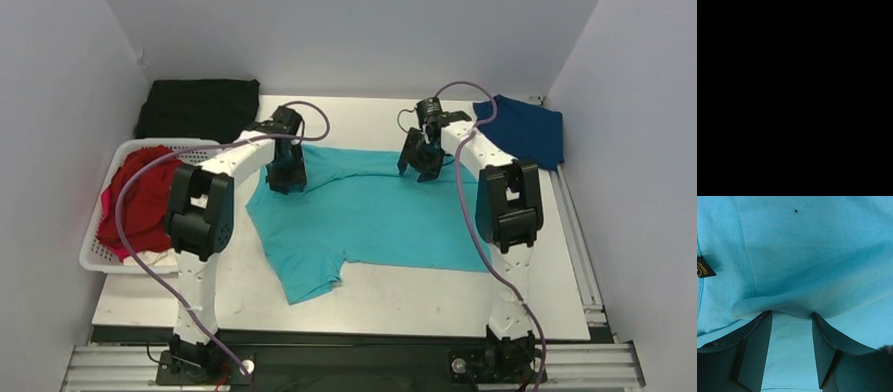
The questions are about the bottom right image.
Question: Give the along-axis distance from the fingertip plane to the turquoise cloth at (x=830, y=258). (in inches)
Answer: 1.1

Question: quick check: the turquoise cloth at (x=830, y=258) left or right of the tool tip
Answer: right

